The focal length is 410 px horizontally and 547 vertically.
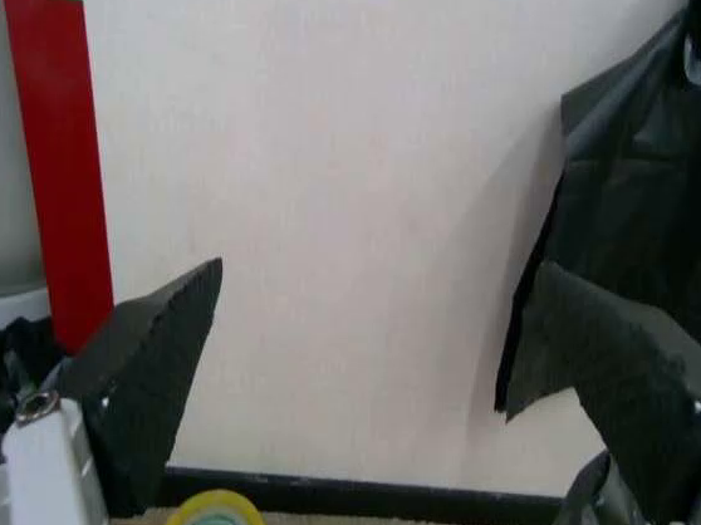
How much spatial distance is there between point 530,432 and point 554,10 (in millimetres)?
420

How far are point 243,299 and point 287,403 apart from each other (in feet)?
0.429

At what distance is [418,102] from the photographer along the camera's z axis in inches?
16.86

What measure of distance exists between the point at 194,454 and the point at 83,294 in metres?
0.267

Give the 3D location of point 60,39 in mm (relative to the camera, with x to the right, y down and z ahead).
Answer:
(-373, -216, 521)

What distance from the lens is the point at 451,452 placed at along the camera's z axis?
0.592 metres

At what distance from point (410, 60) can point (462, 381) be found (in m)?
0.320

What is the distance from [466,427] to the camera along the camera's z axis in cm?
57.9

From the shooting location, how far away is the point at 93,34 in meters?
0.394

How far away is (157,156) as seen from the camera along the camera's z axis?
0.434m

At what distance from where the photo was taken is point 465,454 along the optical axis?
1.953 ft

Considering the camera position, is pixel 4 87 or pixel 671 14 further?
pixel 4 87

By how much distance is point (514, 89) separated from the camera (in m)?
0.428

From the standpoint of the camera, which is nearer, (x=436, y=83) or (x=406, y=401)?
(x=436, y=83)

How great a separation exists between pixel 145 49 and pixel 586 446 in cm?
69.4

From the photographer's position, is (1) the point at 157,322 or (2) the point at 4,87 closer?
(1) the point at 157,322

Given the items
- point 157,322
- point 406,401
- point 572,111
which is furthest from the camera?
point 406,401

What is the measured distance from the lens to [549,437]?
1.940 feet

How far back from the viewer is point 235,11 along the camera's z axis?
1.289 feet

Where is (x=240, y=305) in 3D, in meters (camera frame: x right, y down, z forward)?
(-0.133, 0.040, 0.496)

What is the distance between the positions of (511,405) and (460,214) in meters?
0.182

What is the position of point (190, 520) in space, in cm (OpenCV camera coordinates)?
(-18.7, 22.7, 46.7)

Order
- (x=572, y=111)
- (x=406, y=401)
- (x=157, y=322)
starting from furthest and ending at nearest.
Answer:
(x=406, y=401) → (x=572, y=111) → (x=157, y=322)
